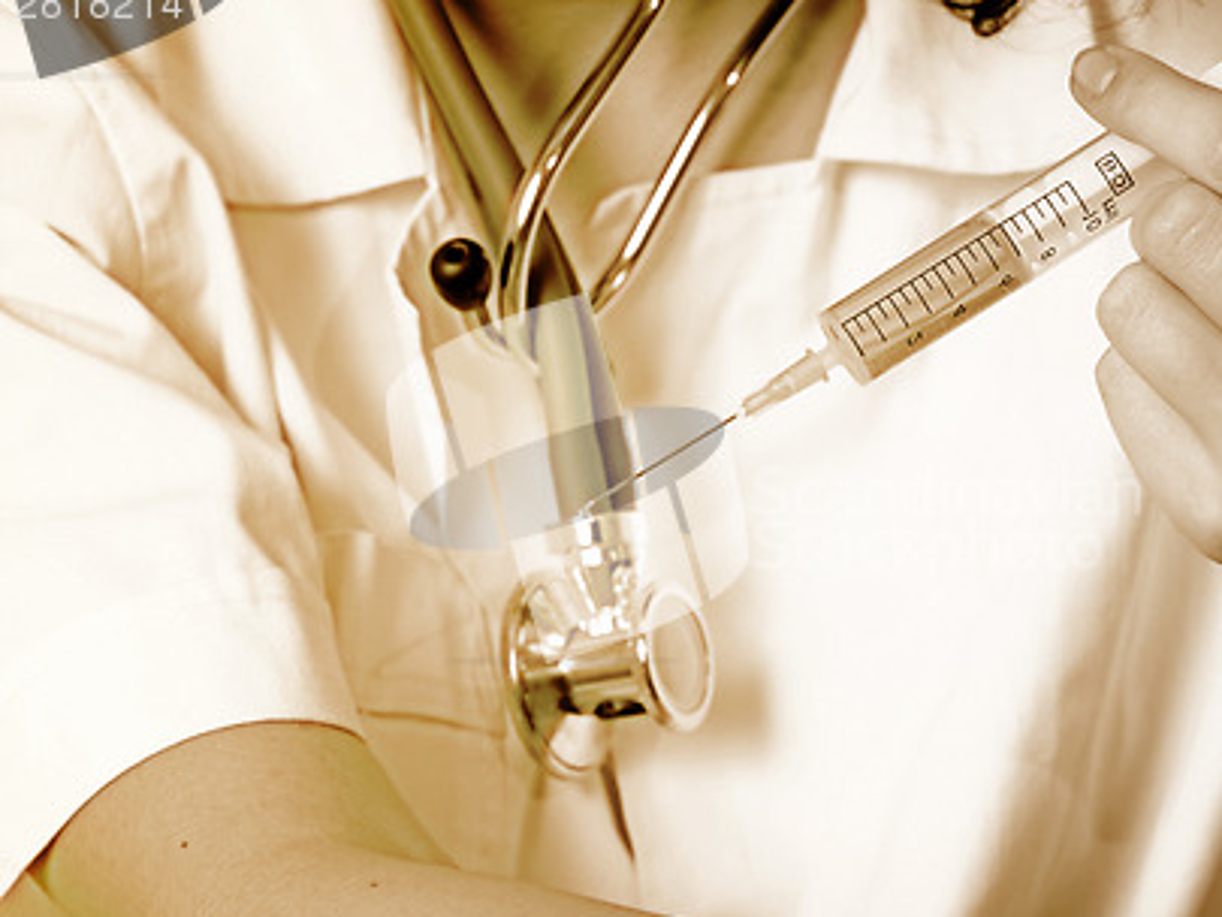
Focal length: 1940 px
the syringe barrel depth:
40.0 centimetres
the syringe barrel at (991, 254) to the surface at (1148, 330) straight line:
4.3 centimetres
the syringe needle distance from viewpoint:
40.1 centimetres
spatial distance the syringe needle at (656, 463) to the stethoscope chest piece at (601, 650):
4.1 centimetres
viewer distance to the stethoscope chest piece:
38.6 centimetres
the surface at (1142, 837) distance from viewpoint:
43.3 centimetres
camera depth of the surface at (1148, 330):
37.1 centimetres
the surface at (426, 4) distance to camera:
40.6 centimetres
